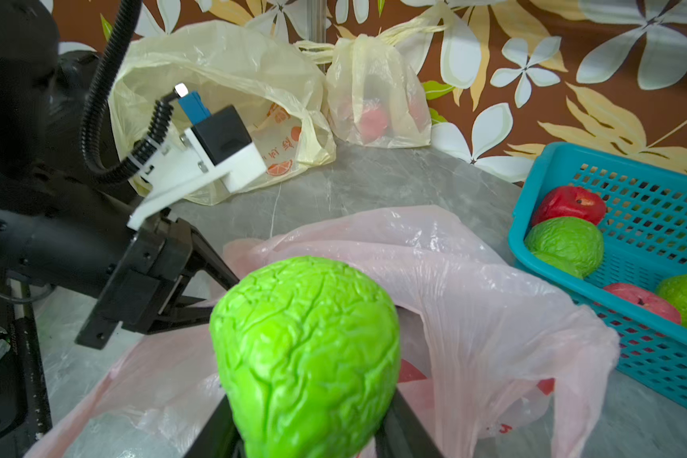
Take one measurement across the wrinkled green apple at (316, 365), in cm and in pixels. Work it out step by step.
Actual span ≈ 5.0 cm
Edges: (222, 385), (399, 348)
Span in the image = √((399 − 222)² + (385 − 348)²) = 181 px
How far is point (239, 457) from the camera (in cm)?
7.1
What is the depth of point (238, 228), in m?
0.430
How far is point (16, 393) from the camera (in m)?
0.275
